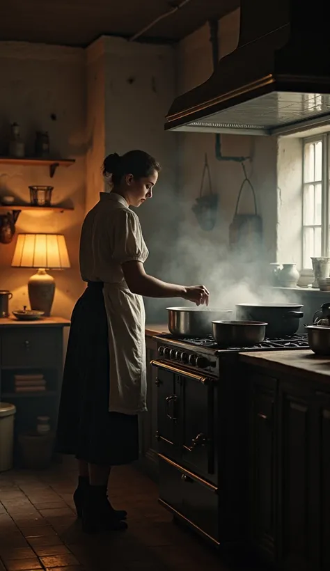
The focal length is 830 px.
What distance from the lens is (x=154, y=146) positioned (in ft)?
18.0

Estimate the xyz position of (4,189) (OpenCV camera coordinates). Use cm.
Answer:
(-108, -65, 557)

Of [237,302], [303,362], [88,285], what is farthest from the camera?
[237,302]

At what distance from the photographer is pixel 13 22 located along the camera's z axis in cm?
505

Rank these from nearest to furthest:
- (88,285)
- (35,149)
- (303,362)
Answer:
1. (303,362)
2. (88,285)
3. (35,149)

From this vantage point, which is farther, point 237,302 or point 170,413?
point 237,302

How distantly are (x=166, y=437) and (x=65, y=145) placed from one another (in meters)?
2.59

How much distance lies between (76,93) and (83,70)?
16cm

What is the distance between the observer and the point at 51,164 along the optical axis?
5578 millimetres

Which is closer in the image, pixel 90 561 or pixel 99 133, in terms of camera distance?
pixel 90 561

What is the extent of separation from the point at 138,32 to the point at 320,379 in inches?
129

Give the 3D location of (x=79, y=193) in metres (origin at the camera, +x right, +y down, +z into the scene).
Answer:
(-0.59, -0.64, 5.75)

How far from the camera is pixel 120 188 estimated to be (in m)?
3.76

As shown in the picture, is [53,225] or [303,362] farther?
[53,225]

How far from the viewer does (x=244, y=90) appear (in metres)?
3.09

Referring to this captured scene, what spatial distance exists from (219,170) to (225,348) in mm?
1961

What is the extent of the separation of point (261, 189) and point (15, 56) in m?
2.00

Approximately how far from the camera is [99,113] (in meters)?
5.45

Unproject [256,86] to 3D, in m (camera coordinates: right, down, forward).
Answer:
(0.33, -0.71, 2.99)

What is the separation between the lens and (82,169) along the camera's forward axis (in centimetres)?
576

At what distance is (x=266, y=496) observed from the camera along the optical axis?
313 centimetres

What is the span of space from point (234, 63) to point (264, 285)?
1.62 meters

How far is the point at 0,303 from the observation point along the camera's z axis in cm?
534
